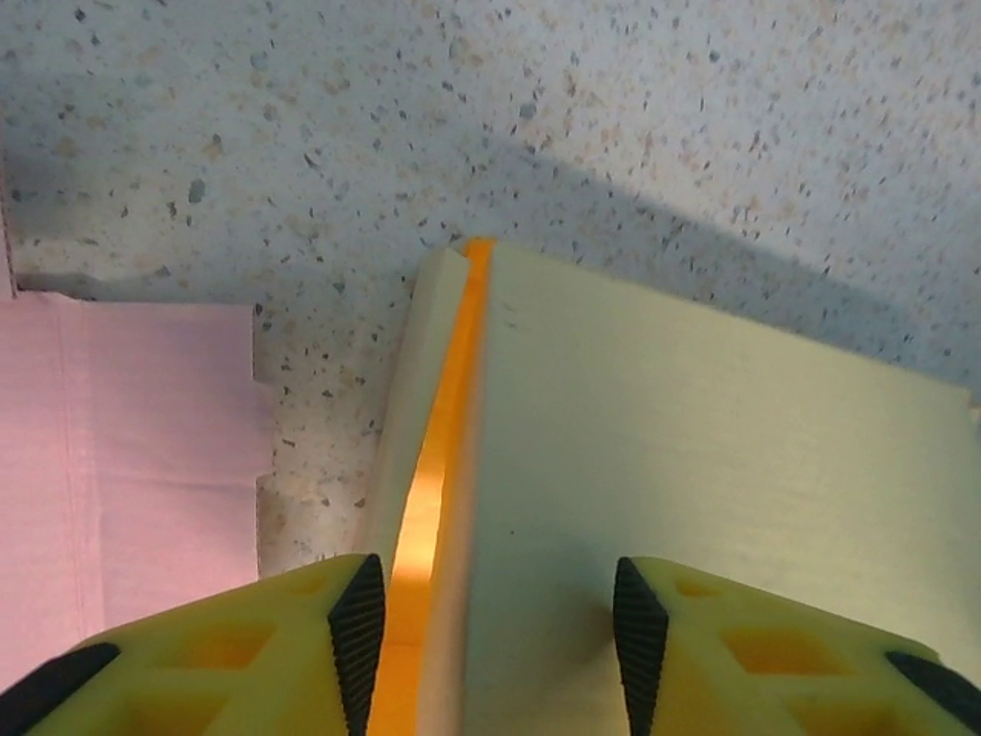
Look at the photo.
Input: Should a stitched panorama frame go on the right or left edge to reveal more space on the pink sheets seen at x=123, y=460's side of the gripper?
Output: left
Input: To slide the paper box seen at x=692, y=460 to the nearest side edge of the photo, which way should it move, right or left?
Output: right
